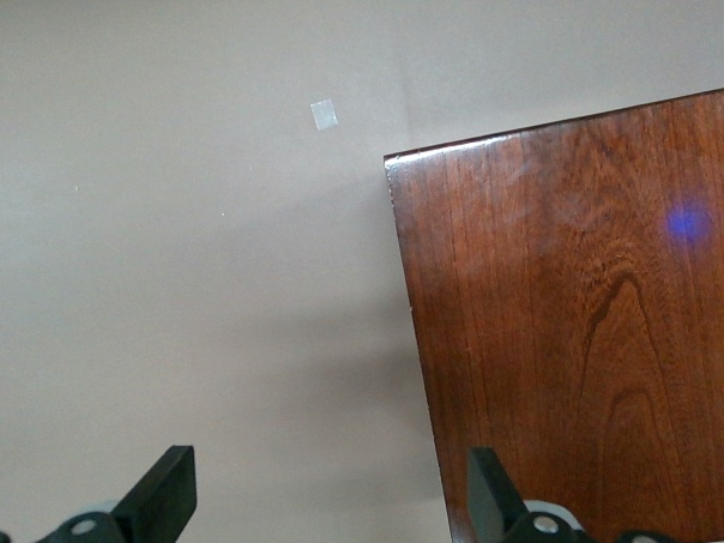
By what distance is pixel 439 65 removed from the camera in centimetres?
51.5

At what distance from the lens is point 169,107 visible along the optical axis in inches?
21.27

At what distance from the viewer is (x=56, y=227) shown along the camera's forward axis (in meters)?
0.571

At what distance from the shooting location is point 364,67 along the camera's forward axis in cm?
52.0

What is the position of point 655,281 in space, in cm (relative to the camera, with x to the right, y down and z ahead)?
(21.0, 0.7, 33.1)

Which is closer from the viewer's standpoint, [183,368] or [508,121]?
[508,121]

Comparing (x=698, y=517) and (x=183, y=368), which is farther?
(x=183, y=368)

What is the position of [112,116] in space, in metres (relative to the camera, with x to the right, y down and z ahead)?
(-0.294, -0.182, 0.546)

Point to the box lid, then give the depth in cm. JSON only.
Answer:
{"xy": [572, 338], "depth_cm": 34.1}

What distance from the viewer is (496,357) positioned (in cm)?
34.7

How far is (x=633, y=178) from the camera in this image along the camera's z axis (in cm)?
32.1

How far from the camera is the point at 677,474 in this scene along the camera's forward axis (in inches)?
13.93

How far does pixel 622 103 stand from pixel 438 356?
1.221 feet

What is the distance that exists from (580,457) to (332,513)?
37.3 centimetres

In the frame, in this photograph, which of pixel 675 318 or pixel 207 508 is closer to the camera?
pixel 675 318

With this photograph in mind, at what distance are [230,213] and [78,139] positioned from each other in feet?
0.663

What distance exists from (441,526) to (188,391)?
14.78 inches

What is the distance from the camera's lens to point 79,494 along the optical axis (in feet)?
2.060
